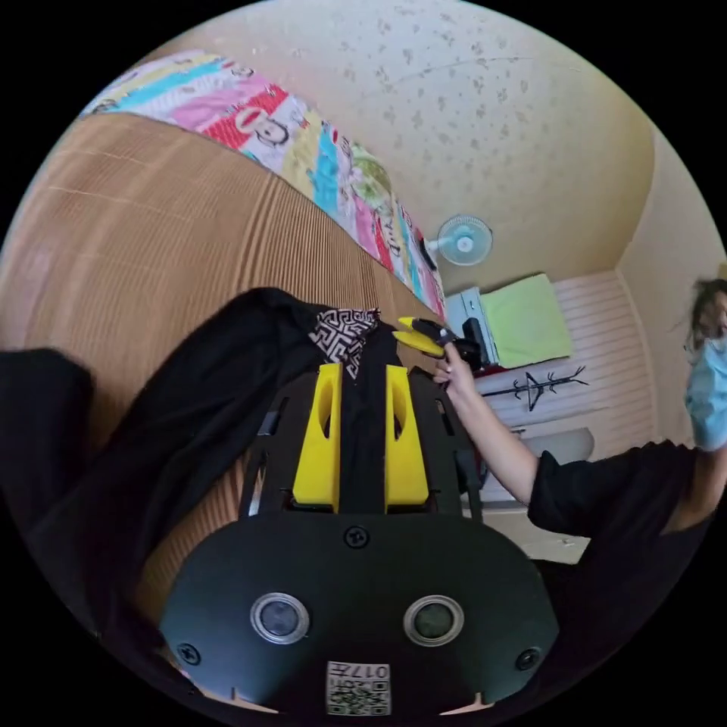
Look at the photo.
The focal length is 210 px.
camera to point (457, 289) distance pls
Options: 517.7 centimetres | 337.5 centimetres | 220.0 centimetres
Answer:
220.0 centimetres
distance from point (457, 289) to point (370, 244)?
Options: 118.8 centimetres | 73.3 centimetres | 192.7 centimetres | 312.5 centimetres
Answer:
192.7 centimetres
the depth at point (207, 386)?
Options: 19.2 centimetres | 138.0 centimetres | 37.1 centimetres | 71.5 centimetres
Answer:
19.2 centimetres
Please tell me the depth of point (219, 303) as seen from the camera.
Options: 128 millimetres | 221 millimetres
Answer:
221 millimetres
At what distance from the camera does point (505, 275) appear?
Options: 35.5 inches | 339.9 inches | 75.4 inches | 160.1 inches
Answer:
75.4 inches
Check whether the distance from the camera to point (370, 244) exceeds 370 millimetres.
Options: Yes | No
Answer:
Yes
